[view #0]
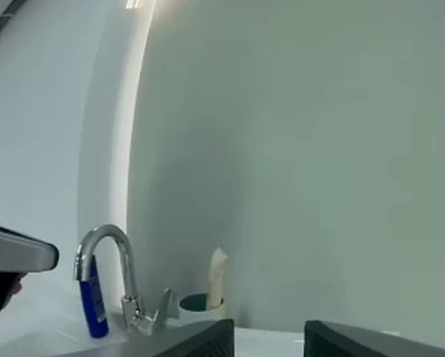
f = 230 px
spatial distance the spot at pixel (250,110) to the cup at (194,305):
464 mm
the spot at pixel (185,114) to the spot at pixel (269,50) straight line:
293 mm
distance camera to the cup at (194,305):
360 mm
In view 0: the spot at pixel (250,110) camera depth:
579 mm
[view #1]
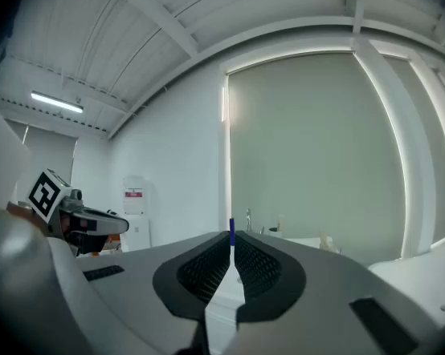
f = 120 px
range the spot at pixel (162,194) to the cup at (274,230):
1111 mm
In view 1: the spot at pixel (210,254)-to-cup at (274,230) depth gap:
555 mm
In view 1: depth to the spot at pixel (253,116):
970 mm
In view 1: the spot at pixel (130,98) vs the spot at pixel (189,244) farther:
the spot at pixel (130,98)
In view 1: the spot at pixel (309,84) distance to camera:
723 mm
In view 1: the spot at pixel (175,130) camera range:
1237 mm
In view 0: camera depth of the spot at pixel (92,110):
631 mm
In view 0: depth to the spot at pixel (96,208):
633 mm
